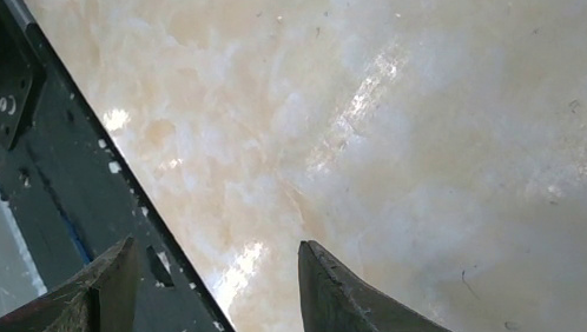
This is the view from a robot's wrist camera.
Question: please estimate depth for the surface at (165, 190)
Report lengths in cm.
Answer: approximately 24.6 centimetres

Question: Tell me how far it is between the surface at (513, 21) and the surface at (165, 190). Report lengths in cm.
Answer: approximately 16.5 centimetres

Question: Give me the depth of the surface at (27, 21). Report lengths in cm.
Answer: approximately 33.8 centimetres

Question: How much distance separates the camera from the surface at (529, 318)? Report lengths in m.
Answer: approximately 0.148 metres

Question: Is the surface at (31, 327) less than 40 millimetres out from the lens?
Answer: no

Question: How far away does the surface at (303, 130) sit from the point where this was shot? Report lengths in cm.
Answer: approximately 19.4 centimetres

